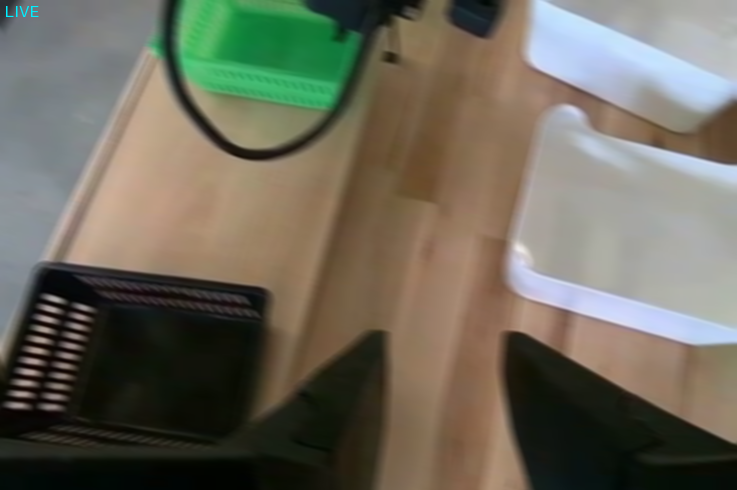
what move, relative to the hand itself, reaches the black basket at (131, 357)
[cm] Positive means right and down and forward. (-21.9, 12.7, 21.8)
